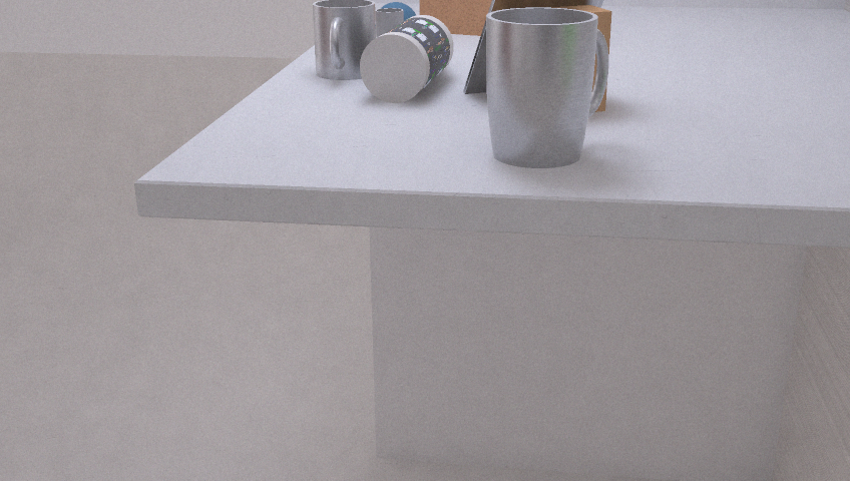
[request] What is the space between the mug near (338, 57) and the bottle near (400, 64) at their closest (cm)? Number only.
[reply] 2.2
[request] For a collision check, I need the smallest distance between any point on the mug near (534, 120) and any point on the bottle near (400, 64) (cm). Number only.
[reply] 15.2
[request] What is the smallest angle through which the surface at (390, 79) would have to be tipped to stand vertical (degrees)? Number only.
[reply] 0
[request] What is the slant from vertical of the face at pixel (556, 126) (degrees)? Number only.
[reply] 5
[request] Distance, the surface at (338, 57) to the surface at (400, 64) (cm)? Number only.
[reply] 10.2
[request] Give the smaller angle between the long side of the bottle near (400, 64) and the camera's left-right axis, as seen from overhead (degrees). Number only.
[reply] 76
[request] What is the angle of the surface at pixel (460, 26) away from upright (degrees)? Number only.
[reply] 0
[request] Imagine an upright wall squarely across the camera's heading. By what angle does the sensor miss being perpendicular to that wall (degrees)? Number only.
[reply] 68
